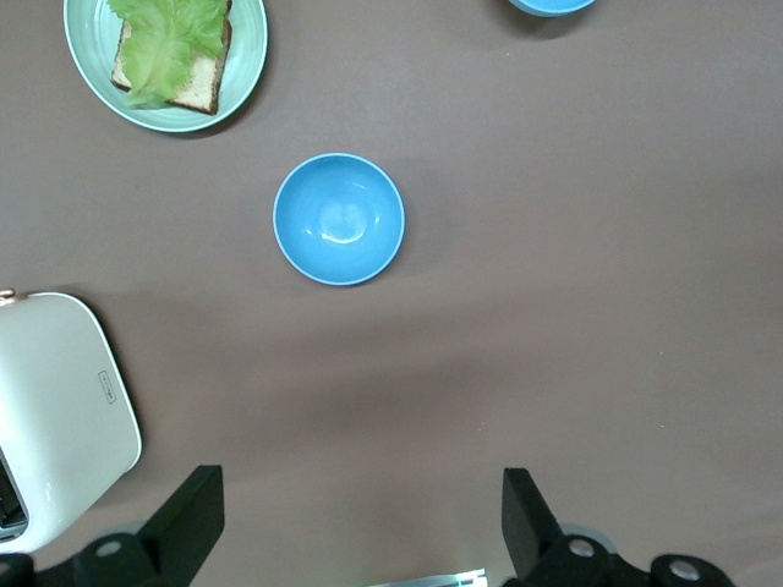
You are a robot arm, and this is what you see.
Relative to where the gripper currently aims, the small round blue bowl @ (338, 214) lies 2.1 inches to the left and 4.8 inches up.
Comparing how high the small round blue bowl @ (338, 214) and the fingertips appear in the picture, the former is higher.
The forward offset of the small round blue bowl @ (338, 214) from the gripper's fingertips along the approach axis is 14.6 inches.
